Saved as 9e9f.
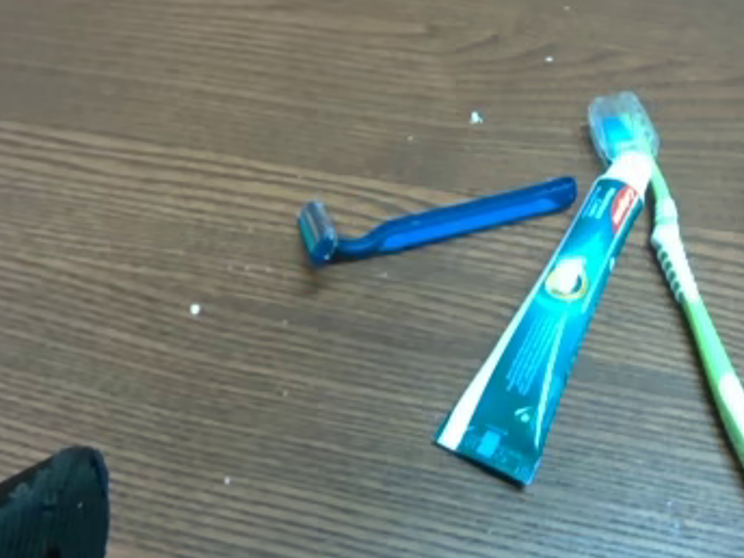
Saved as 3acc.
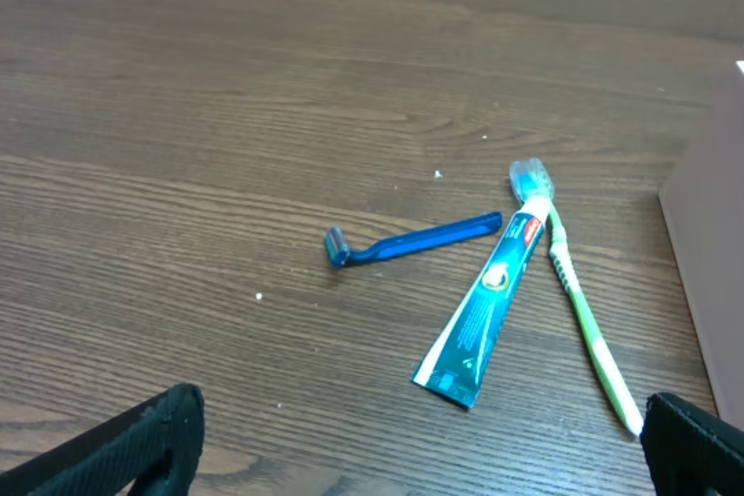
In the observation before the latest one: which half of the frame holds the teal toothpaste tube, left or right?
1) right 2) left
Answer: 1
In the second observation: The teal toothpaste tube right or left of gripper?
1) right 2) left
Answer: 1
